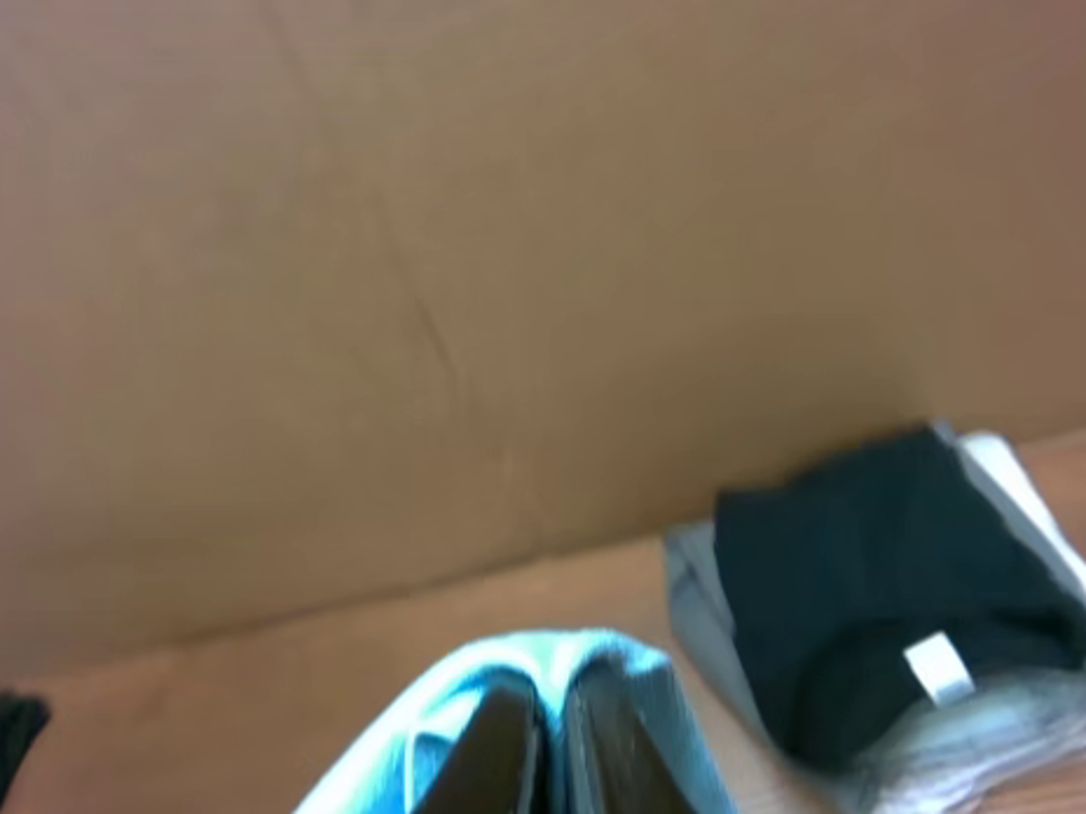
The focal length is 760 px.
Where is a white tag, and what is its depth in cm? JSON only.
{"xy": [930, 656], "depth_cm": 46.2}
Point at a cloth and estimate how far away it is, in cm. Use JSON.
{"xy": [874, 560], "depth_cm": 51.4}
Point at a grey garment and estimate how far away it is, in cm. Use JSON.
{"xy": [1040, 716], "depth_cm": 50.3}
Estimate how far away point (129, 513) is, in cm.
68.6
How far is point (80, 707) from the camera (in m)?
0.83
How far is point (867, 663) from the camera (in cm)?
48.3
